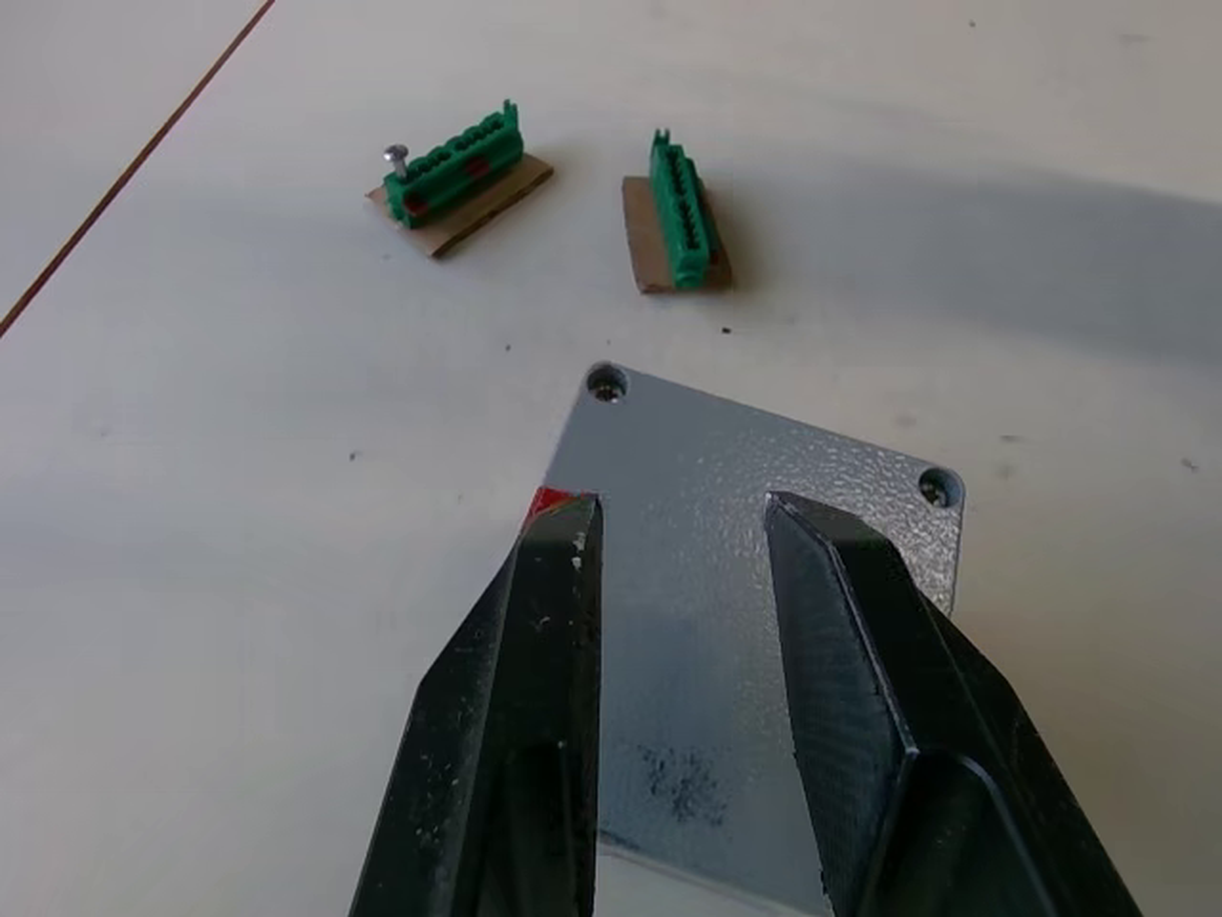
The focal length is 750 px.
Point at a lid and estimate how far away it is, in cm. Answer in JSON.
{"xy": [688, 459], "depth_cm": 12.8}
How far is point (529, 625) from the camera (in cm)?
6.8
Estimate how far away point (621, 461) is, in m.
0.127
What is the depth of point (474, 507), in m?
0.176
